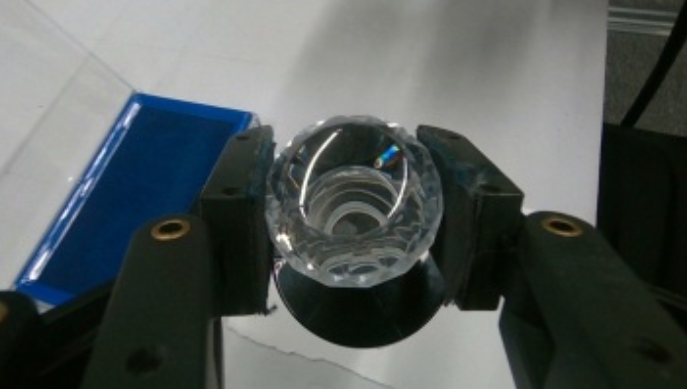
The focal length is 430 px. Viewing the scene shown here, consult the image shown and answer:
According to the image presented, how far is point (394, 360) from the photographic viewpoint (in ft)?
0.635

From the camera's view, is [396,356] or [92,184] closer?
[396,356]

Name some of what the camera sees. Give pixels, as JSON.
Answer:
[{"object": "stamp", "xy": [355, 202]}]

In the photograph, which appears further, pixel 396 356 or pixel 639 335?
pixel 396 356

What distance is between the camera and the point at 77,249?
0.709ft

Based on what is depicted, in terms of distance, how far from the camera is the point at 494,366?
0.189 m

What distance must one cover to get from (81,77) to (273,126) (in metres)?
0.156

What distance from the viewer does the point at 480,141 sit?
241 millimetres

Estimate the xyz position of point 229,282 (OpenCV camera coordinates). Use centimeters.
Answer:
(-2.2, 1.7, 8.2)

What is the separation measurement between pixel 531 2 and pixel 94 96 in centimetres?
30.3

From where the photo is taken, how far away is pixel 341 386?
0.190 meters

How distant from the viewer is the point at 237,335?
0.204 metres

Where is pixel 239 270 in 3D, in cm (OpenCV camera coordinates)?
(-2.0, 1.5, 8.1)

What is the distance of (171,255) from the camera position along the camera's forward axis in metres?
0.068

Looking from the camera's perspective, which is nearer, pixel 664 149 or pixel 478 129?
pixel 478 129

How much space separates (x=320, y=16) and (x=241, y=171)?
0.815ft

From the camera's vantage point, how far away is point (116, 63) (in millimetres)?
298

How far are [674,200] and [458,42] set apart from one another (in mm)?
178
